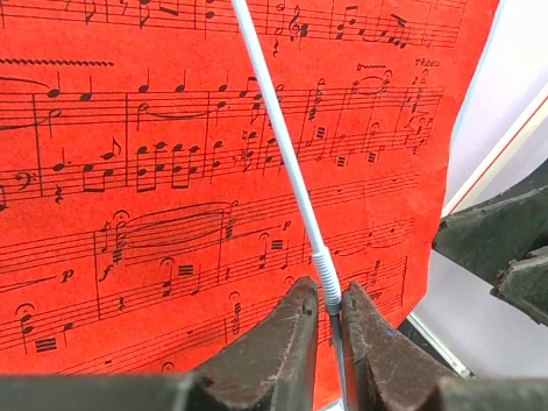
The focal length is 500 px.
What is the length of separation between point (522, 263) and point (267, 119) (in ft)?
0.380

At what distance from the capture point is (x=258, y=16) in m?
0.130

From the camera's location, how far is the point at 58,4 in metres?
0.103

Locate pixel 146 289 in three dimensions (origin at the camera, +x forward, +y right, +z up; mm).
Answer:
(142, -35, -23)

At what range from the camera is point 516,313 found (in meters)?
0.805

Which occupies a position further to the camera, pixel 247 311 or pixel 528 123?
pixel 528 123

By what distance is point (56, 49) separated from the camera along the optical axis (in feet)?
0.346

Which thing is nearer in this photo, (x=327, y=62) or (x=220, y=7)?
(x=220, y=7)

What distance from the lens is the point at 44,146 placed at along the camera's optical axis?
0.369ft

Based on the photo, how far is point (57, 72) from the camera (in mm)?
107

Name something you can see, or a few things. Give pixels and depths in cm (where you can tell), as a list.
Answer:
- red sheet-music page [84,176]: 12.0 cm
- thin white wire page-retainer [276,117]

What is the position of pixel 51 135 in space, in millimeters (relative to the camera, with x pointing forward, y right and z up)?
(112, -46, 15)

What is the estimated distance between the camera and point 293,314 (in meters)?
0.109

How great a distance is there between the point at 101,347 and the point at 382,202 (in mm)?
109

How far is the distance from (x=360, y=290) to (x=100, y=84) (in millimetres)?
76

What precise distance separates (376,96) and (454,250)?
3.72 inches

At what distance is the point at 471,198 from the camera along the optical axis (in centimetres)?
79.0

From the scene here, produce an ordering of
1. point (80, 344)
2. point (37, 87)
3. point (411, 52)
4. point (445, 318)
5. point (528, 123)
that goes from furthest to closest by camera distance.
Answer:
point (445, 318)
point (528, 123)
point (411, 52)
point (80, 344)
point (37, 87)
